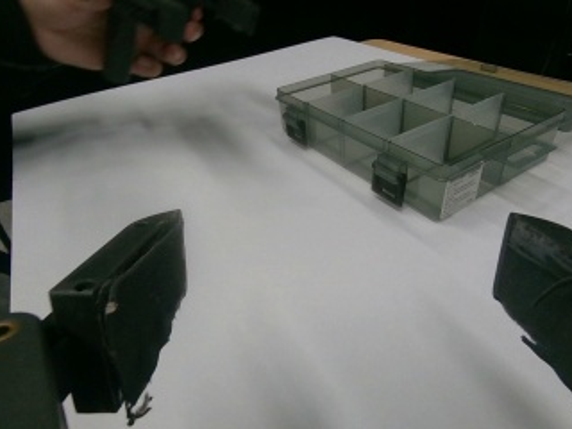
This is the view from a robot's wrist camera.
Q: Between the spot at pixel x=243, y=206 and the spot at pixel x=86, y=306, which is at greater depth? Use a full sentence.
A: In this photo, of the spot at pixel x=243, y=206 and the spot at pixel x=86, y=306, the more distant one is the spot at pixel x=243, y=206.
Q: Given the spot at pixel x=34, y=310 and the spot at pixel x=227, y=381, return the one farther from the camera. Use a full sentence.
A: From the camera's viewpoint, the farther of the spot at pixel x=34, y=310 and the spot at pixel x=227, y=381 is the spot at pixel x=34, y=310.
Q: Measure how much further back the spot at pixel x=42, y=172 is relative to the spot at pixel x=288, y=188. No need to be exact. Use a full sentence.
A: The difference in camera distance, the spot at pixel x=42, y=172 minus the spot at pixel x=288, y=188, is 7 centimetres.
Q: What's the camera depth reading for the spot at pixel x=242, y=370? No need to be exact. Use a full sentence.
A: The distance from the camera to the spot at pixel x=242, y=370 is 18 centimetres.
